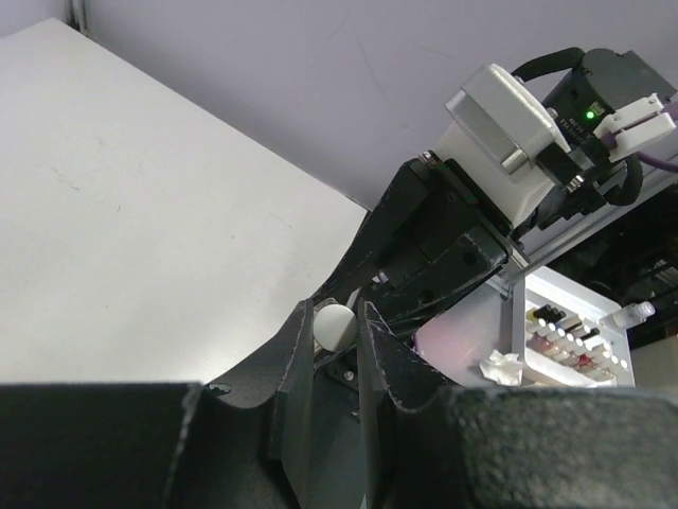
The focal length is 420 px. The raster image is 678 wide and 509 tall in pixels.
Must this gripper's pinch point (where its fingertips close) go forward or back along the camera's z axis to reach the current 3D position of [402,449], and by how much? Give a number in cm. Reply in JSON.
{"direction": "back", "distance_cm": 9.8}

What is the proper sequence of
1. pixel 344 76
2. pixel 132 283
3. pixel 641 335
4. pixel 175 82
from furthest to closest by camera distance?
pixel 641 335, pixel 175 82, pixel 344 76, pixel 132 283

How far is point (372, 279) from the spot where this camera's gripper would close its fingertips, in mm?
114

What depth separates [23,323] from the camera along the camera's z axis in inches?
19.92

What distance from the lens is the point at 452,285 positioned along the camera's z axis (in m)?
0.22

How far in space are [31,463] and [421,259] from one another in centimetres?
23.3

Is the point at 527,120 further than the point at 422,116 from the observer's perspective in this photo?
No

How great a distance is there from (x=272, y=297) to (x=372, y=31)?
443mm

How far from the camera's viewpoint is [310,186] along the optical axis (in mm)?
811

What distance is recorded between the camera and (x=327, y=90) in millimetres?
741

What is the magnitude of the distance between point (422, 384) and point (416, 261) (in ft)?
0.60

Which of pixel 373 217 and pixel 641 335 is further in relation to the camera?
pixel 641 335

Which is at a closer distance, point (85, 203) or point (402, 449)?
point (402, 449)

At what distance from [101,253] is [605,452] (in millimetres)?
662

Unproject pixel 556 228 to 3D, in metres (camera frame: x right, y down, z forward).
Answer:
(0.407, -0.061, 0.780)

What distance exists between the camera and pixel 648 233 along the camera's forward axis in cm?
175.1

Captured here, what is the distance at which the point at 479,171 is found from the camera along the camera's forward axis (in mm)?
211

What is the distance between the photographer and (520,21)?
0.56 meters

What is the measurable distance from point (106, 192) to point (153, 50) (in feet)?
1.15

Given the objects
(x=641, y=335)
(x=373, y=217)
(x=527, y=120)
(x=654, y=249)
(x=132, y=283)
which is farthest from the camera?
(x=641, y=335)

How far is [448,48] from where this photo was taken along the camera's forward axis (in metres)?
0.62

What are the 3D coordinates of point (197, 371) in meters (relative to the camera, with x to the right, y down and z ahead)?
(-0.194, 0.149, 0.559)

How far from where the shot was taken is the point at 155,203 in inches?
26.02

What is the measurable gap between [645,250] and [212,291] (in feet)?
6.21

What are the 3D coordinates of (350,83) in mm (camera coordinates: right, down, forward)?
(15, -307, 716)

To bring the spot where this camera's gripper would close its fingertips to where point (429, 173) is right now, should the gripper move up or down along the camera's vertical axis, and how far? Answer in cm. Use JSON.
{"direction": "up", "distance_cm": 6.3}

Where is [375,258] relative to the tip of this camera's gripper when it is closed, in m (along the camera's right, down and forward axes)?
(0.022, -0.019, 0.093)
